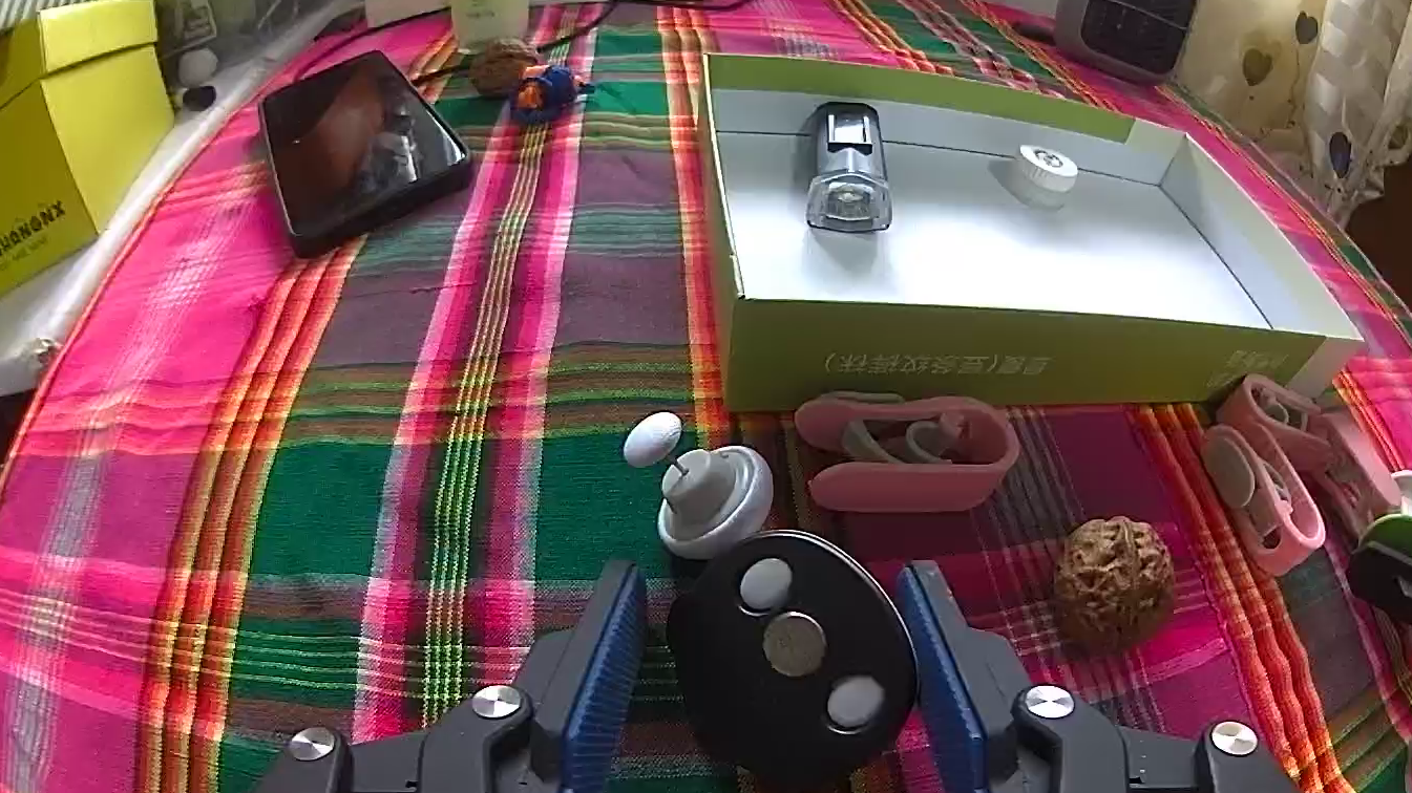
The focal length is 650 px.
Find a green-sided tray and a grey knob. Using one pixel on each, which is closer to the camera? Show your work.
Green-sided tray: at (1034, 355), depth ≈ 14.9 cm
Grey knob: at (713, 508), depth ≈ 12.0 cm
Comparison: 12.0 < 14.9
Closer: grey knob
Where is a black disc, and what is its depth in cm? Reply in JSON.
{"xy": [793, 669], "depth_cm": 9.8}
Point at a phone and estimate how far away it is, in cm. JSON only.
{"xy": [361, 150], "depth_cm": 20.1}
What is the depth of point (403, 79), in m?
0.236
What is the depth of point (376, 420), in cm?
14.1
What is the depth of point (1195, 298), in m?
0.219
